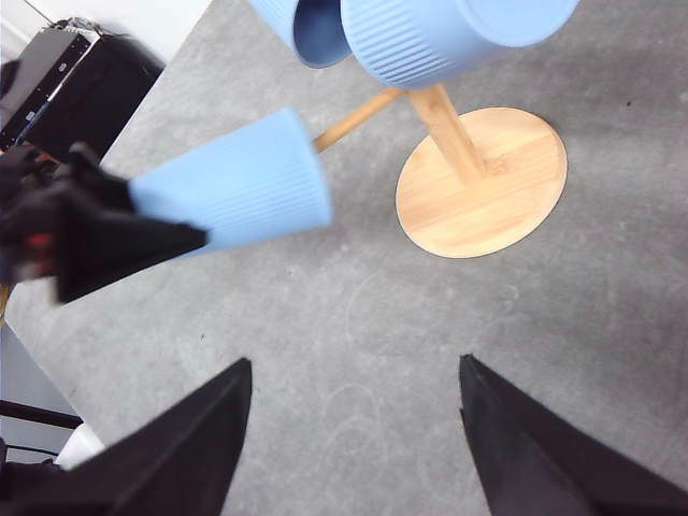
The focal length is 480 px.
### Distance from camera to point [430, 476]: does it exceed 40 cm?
no

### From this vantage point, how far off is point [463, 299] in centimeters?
39.1 cm

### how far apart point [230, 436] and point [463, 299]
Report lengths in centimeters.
30.7 cm

